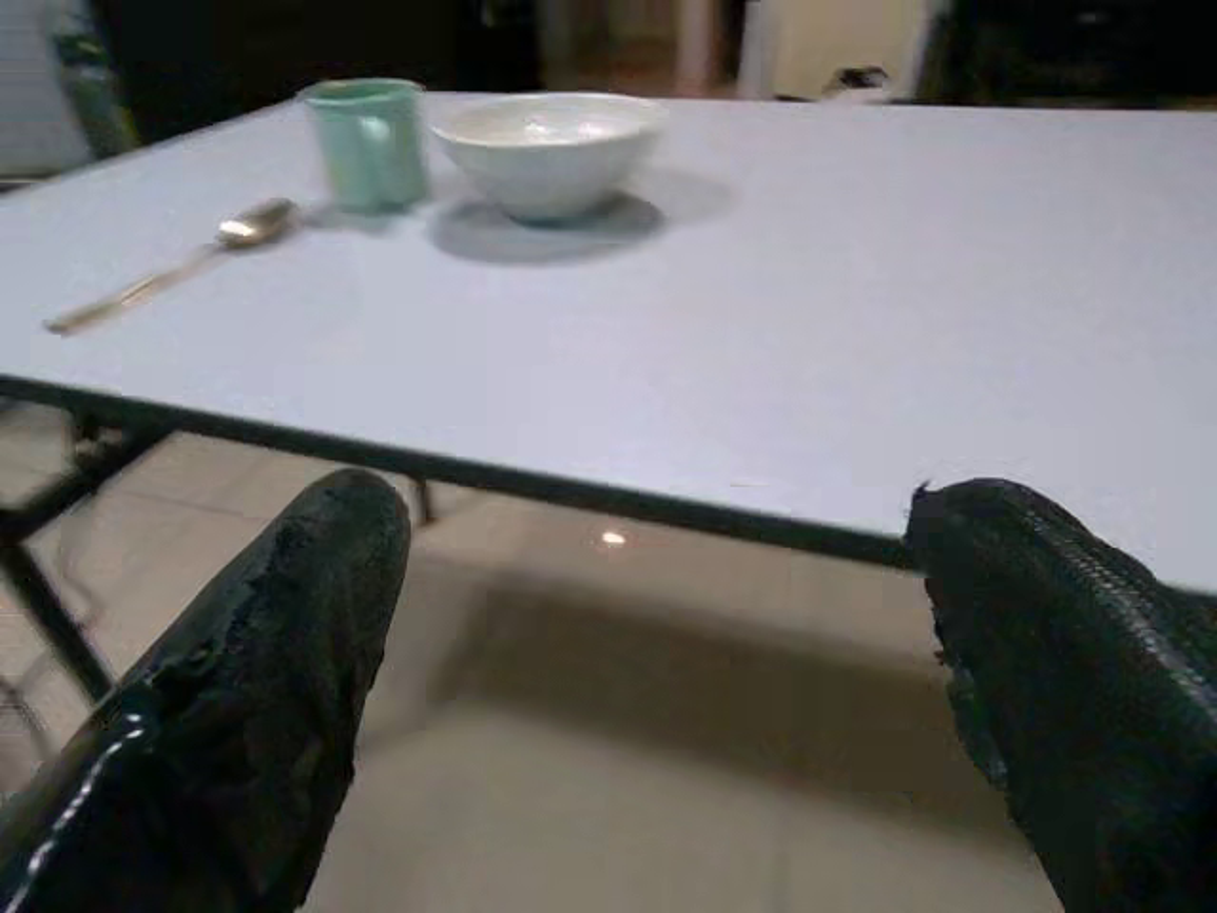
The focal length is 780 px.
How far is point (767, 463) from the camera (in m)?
0.293
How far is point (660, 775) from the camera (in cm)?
92.1
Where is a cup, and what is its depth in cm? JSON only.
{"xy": [366, 118], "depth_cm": 51.7}
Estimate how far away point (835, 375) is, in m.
0.342
